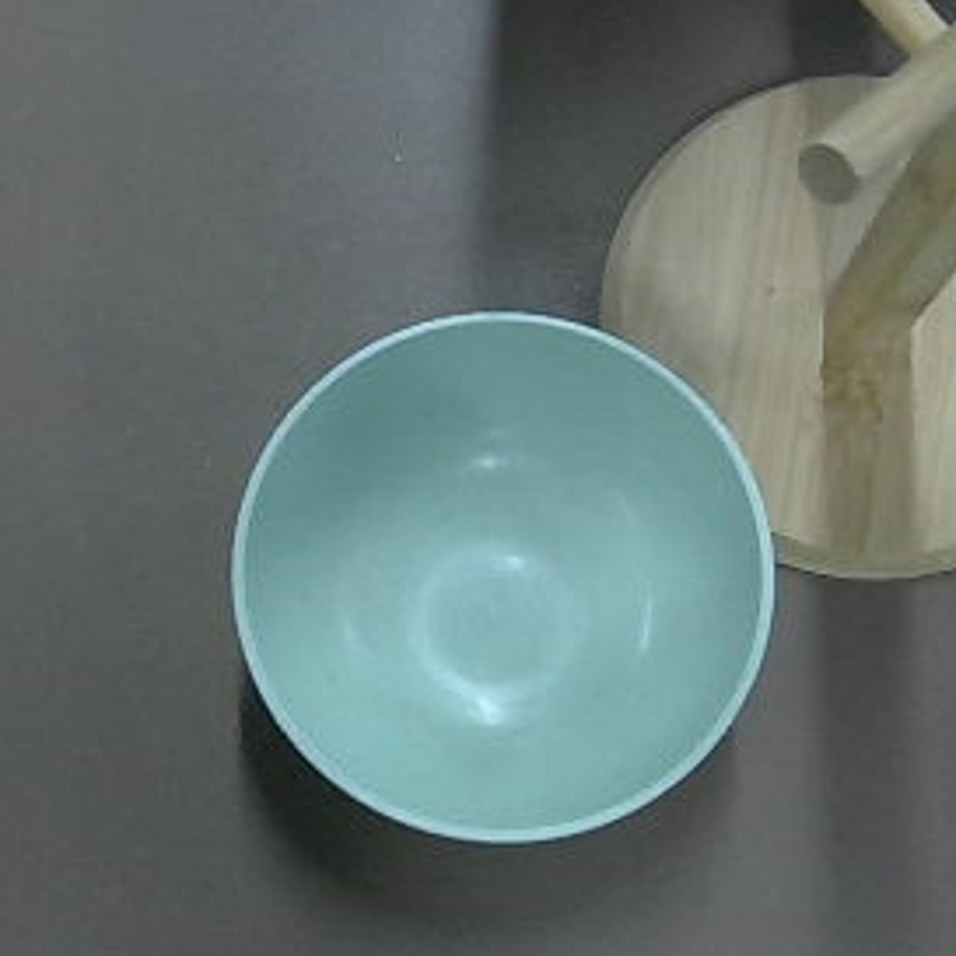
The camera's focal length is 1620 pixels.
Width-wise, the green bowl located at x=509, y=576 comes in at 0.14 m.
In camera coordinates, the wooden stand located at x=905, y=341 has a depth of 0.46 m.
